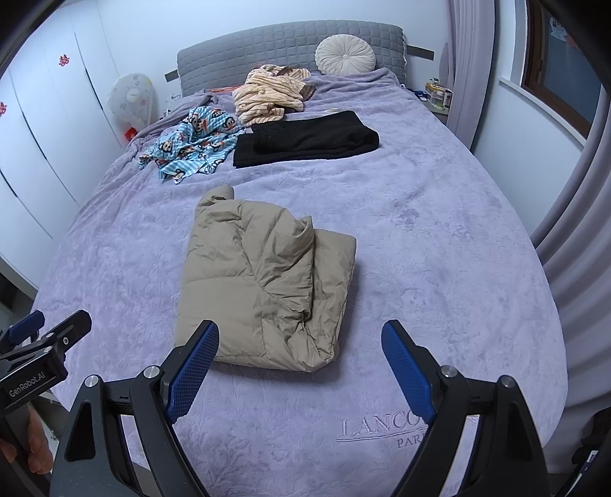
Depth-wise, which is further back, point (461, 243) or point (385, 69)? point (385, 69)
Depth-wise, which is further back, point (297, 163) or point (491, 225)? point (297, 163)
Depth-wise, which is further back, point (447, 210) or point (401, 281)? point (447, 210)
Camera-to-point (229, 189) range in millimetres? About 463mm.
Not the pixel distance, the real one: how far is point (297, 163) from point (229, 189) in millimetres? About 288mm, straight-line.
